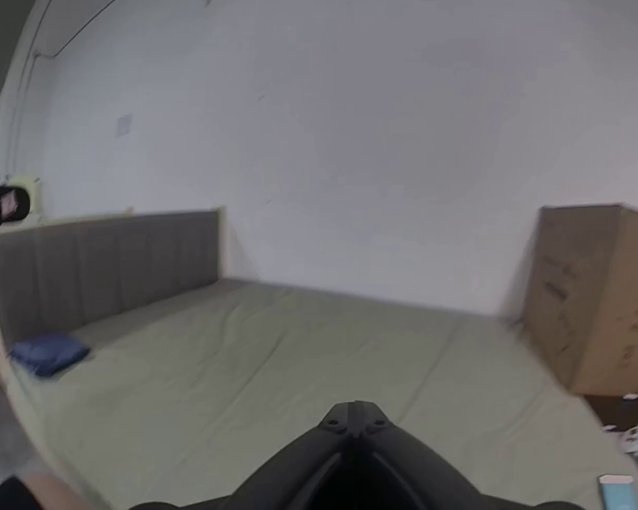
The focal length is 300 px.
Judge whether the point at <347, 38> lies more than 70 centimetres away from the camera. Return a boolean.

True

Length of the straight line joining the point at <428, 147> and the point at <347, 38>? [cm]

67.9 centimetres or so.

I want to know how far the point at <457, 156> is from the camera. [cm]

It's roughly 109.2 centimetres from the lens.

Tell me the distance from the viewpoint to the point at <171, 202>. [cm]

Around 169.2 centimetres.

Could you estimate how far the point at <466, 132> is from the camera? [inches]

About 41.8 inches from the camera.

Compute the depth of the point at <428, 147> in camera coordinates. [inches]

44.6 inches, roughly.

